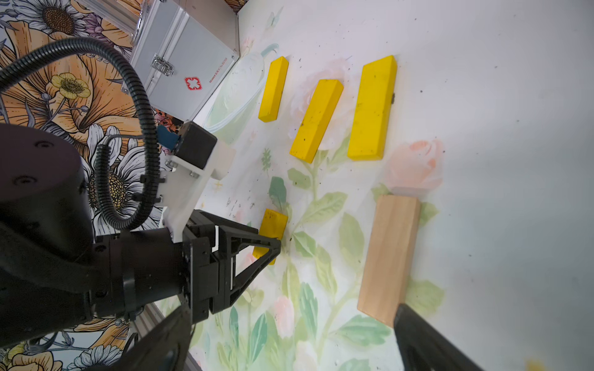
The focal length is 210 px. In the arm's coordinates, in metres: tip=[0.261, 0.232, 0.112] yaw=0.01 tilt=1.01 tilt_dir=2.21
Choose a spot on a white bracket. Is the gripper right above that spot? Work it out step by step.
White bracket: at (190, 187)
Where the gripper would land: (376, 291)
Gap right in the picture ≈ -0.115 m
Gap up in the picture ≈ 0.078 m
Picture right, in the arm's axes = (cos(yaw), sin(yaw)) = (cos(0.01), sin(0.01)) = (1.000, 0.010)
Picture up, in the arm's axes = (-sin(yaw), cos(yaw)) = (-0.010, 1.000)
Move = gap right × picture right + gap up × picture up = -0.115 × (1.000, 0.010) + 0.078 × (-0.010, 1.000) = (-0.116, 0.077) m
New position = tip + move = (0.261, 0.232) + (-0.116, 0.077) = (0.145, 0.309) m
Distance to move = √((-0.116)² + 0.077²) = 0.139 m
Lined up (within 0.02 m)? 0.139 ≥ 0.02, so no
